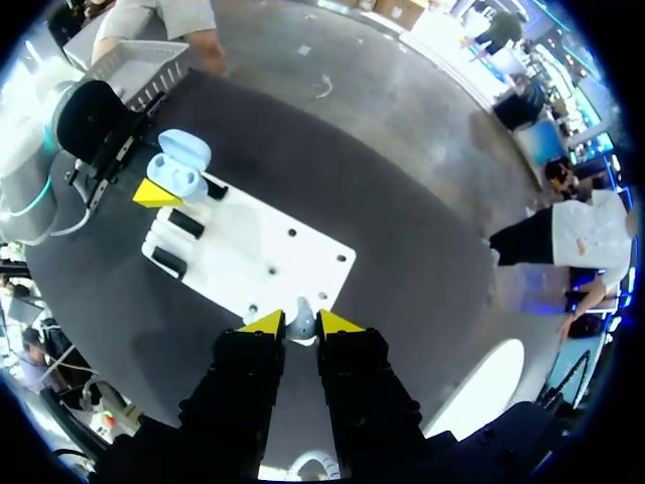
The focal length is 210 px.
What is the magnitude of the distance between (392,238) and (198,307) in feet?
1.047

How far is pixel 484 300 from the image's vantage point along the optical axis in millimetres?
352

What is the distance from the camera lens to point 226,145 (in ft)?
0.984

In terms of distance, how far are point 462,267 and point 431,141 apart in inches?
51.85

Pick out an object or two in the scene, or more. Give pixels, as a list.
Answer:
- earbud (299, 326)

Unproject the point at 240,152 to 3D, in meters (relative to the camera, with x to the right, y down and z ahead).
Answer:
(-0.108, -0.128, 0.303)

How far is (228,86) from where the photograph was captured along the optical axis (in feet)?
1.018

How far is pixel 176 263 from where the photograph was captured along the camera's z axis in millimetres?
251

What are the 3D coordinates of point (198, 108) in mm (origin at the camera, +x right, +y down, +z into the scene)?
(-201, -228, 296)

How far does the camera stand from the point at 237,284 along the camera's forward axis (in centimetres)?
28.0

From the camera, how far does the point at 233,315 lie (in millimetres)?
278

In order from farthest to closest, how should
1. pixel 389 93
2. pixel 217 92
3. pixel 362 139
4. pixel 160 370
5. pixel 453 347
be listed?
1. pixel 389 93
2. pixel 362 139
3. pixel 453 347
4. pixel 217 92
5. pixel 160 370

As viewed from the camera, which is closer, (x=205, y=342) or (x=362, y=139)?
(x=205, y=342)

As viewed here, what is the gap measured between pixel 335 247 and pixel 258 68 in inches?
59.48

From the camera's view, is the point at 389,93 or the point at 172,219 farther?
the point at 389,93

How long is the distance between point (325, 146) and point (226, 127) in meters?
0.168

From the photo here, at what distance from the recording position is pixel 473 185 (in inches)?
50.31

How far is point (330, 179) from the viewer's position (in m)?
0.322
